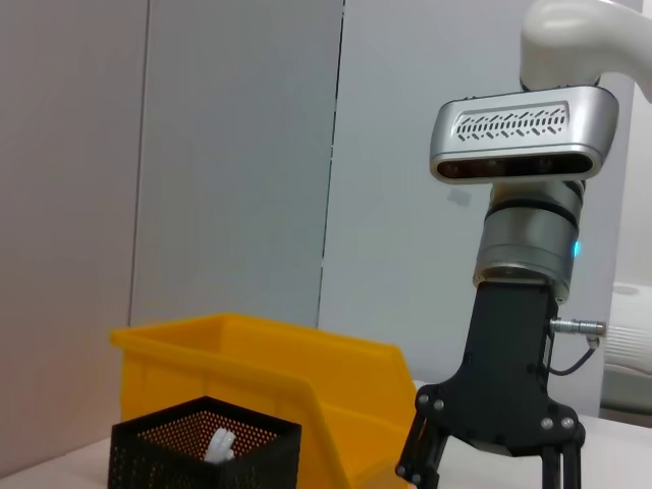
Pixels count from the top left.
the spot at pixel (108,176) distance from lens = 560 mm
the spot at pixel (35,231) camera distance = 498 mm
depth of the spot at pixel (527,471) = 590 mm
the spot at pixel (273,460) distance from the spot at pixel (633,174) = 2695 mm
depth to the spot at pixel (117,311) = 584 mm
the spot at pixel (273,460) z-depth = 319 mm
